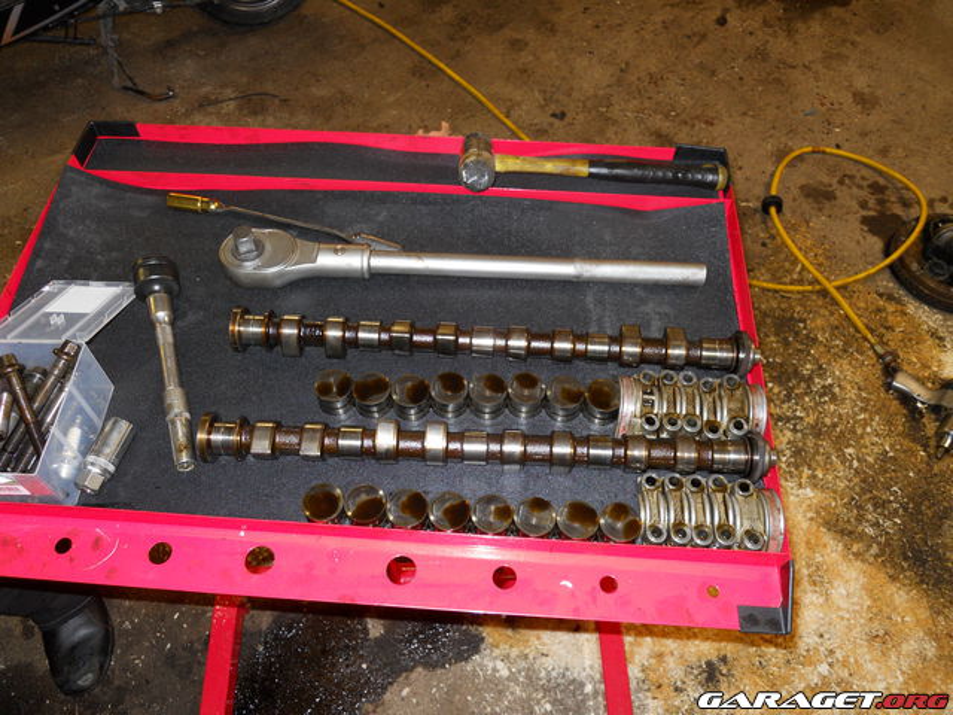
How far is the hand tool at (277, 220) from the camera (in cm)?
71.0
